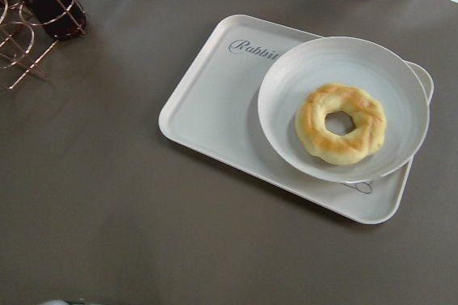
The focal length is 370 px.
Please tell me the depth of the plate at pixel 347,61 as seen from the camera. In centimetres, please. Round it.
Its depth is about 50 centimetres.
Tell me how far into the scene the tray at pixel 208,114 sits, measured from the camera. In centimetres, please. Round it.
It's roughly 49 centimetres from the lens.
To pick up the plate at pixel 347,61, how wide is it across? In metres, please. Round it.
Close to 0.20 metres.
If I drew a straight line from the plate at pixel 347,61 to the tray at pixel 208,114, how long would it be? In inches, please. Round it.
Straight line: 8 inches.
